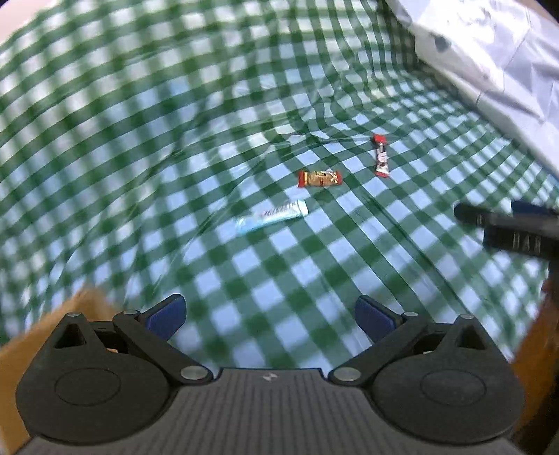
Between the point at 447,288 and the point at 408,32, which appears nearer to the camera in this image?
the point at 447,288

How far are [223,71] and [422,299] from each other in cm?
48.9

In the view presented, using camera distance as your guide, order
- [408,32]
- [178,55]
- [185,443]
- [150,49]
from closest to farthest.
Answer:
1. [185,443]
2. [150,49]
3. [178,55]
4. [408,32]

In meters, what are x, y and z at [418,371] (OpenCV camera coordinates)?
(0.039, 0.036, 0.054)

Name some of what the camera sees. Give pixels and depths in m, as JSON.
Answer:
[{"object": "green-and-white checked bedspread", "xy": [139, 139], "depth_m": 0.400}]

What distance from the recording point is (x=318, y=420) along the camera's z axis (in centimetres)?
4.4

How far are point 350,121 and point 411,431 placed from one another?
546 mm

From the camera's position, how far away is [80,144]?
348 mm

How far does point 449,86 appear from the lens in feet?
1.825

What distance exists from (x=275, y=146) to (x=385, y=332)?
41.4cm

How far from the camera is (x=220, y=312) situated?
31.8 cm

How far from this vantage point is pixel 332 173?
404mm

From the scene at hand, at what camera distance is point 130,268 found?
0.361m

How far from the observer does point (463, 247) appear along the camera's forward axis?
31.2 centimetres

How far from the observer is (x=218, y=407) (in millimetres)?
48

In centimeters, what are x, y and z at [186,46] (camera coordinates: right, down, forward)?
(-15.0, -33.0, 35.0)

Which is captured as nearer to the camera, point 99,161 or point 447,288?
point 447,288

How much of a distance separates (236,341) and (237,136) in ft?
1.186
